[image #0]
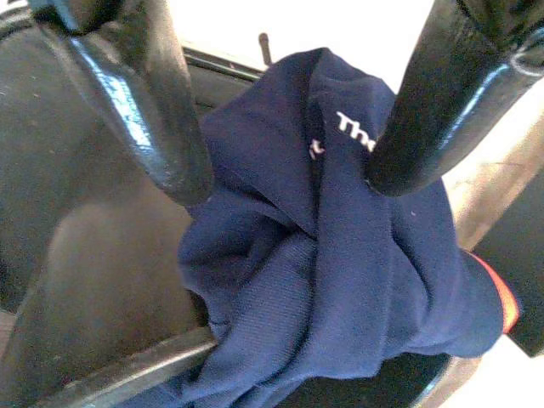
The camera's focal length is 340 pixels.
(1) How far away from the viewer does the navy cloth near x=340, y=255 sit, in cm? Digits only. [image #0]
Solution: 9.5
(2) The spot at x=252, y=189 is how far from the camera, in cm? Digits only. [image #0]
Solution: 10.8
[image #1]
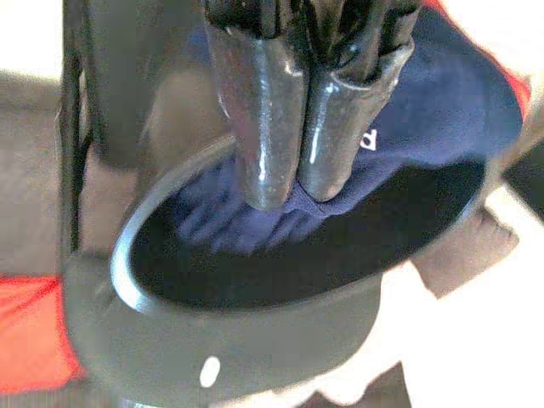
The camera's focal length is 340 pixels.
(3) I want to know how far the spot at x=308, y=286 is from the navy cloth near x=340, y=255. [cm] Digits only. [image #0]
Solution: 1.2
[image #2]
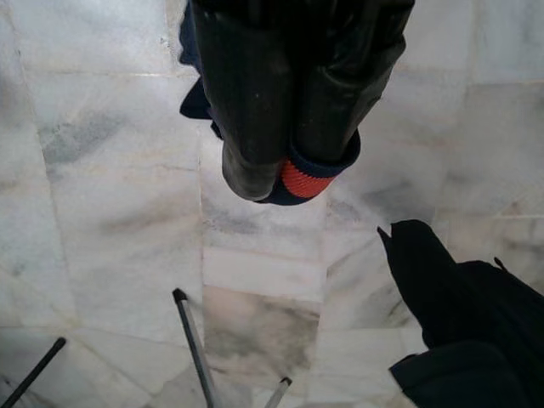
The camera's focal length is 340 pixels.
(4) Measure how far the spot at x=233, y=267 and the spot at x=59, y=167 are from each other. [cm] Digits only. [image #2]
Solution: 41.9
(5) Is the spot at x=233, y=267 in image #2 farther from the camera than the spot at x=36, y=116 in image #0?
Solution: yep
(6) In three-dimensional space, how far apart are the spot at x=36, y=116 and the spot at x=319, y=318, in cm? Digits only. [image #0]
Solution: 30.8
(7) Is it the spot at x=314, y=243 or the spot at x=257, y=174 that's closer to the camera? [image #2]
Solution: spot at x=257, y=174
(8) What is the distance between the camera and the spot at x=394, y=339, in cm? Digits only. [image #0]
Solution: 10.4
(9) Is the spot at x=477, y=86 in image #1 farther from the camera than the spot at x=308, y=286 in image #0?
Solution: yep
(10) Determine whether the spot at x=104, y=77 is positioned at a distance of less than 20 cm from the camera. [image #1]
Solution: nope
